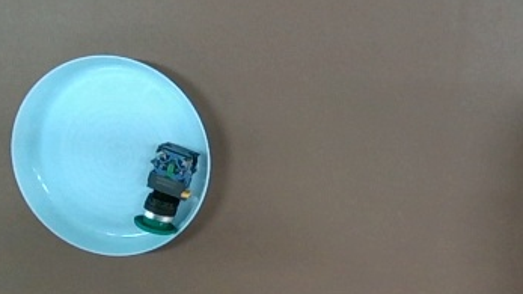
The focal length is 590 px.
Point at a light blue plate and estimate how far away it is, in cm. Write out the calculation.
Location: (95, 119)
Endpoints: (38, 82), (184, 228)
Size in the image = √((184 − 38)² + (228 − 82)²) = 206 px
Physical size ≈ 18.5 cm
Depth = focal length × physical size ÷ size in the image = 590 × 18.5 ÷ 206 = 53.0 cm
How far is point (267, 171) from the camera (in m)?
0.537
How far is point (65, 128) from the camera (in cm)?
54.1
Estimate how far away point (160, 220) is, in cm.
52.4
